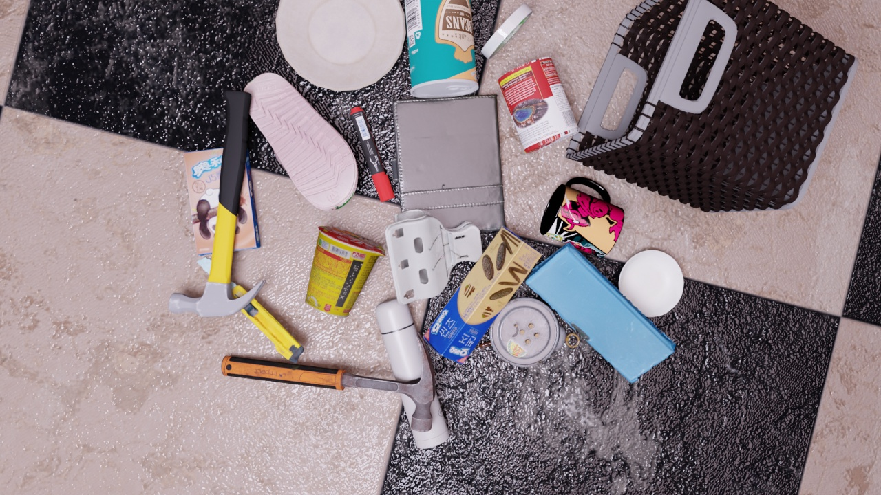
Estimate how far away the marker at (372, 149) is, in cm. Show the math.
Opposite edges: (353, 107), (388, 200)
Actual span across the line of sight ≈ 15.1 cm
Span in the image = √((388 - 353)² + (200 - 107)²) = 99 px
Focal length ≈ 630 px
Depth = focal length · actual span / span in the image = 630 · 15.1 / 99 = 96.1 cm
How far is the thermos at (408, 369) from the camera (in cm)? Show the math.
Opposite edges: (390, 300), (435, 446)
Actual span across the line of sight ≈ 22.9 cm
Span in the image = √((435 - 390)² + (446 - 300)²) = 153 px
Depth = focal length · actual span / span in the image = 630 · 22.9 / 153 = 94.3 cm
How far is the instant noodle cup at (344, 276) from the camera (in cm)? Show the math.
Opposite edges: (353, 232), (326, 312)
Actual span across the line of sight ≈ 12.3 cm
Span in the image = √((353 - 326)² + (312 - 232)²) = 84 px
Depth = focal length · actual span / span in the image = 630 · 12.3 / 84 = 92.2 cm
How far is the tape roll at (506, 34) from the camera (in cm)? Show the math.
Opposite edges: (528, 6), (483, 55)
Actual span across the line of sight ≈ 9.8 cm
Span in the image = √((528 - 483)² + (55 - 6)²) = 67 px
Depth = focal length · actual span / span in the image = 630 · 9.8 / 67 = 92.1 cm
